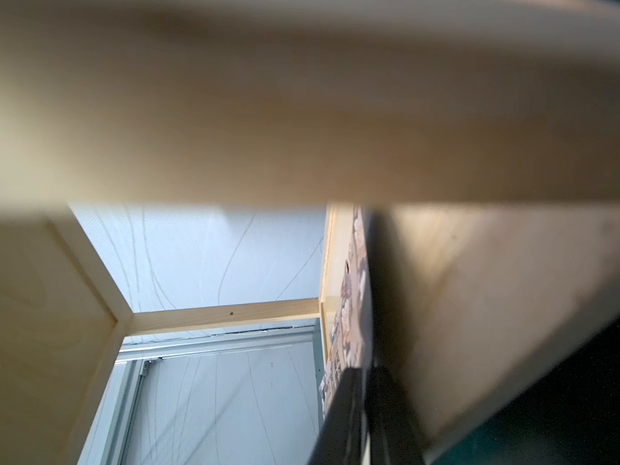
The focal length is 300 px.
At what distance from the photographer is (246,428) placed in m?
0.698

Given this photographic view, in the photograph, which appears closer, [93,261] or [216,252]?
[93,261]

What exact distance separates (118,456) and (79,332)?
0.571m

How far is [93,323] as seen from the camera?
27.6cm

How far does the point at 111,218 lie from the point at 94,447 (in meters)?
0.529

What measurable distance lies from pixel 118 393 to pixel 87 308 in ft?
1.896

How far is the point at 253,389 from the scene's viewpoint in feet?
2.408

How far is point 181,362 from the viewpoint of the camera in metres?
0.771

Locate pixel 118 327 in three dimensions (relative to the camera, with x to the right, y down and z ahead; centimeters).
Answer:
(-16.5, 7.7, 29.9)

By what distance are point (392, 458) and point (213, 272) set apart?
0.512 meters

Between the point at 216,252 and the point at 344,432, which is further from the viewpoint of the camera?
the point at 216,252

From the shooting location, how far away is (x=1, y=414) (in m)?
0.212

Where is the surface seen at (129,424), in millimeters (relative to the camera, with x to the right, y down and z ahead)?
(-365, 370, 707)

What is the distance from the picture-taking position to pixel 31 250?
226 millimetres

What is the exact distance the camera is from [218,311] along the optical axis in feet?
1.034

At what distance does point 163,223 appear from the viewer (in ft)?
1.391

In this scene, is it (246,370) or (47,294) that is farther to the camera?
(246,370)

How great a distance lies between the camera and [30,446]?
0.227 meters

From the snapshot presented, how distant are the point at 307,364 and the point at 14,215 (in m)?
0.645

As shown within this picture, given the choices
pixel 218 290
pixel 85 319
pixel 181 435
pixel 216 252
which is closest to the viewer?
pixel 85 319

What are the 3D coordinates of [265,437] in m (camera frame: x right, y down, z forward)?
(-0.089, 0.412, 0.688)

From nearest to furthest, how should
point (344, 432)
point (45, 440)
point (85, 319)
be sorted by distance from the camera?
point (344, 432)
point (45, 440)
point (85, 319)
